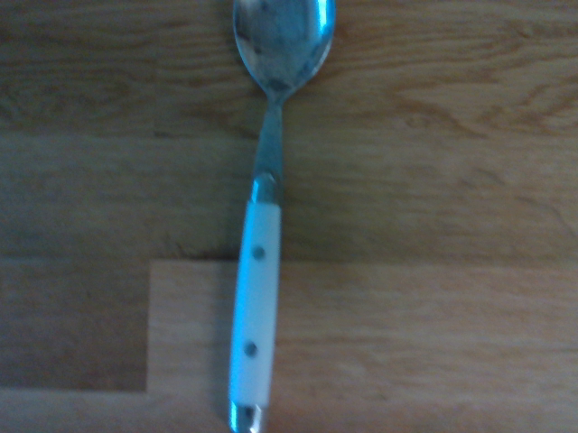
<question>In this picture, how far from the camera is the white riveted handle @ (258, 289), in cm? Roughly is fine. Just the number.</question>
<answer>21</answer>
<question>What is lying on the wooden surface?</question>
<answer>A spoon</answer>
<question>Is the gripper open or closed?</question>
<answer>The gripper isn't visible in this photo, so I can't tell.</answer>
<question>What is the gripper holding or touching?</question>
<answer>No gripper can be seen in the photo, so I can't tell whether it's holding or touching anything.</answer>
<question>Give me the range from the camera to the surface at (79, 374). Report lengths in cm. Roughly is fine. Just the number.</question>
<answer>23</answer>
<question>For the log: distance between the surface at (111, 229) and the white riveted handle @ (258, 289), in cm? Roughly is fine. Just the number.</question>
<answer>7</answer>
